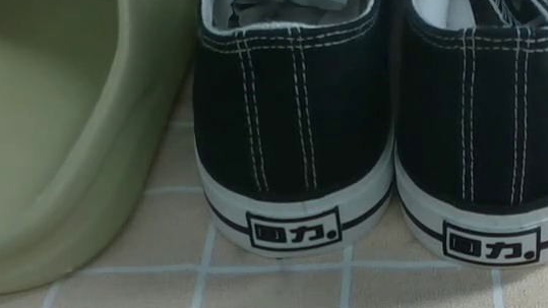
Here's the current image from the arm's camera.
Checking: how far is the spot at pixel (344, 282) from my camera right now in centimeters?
29.7 centimetres.
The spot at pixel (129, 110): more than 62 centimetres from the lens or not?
No.
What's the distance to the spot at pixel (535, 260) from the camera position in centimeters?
29.0 centimetres.
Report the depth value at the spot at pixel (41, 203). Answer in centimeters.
29.9 centimetres.
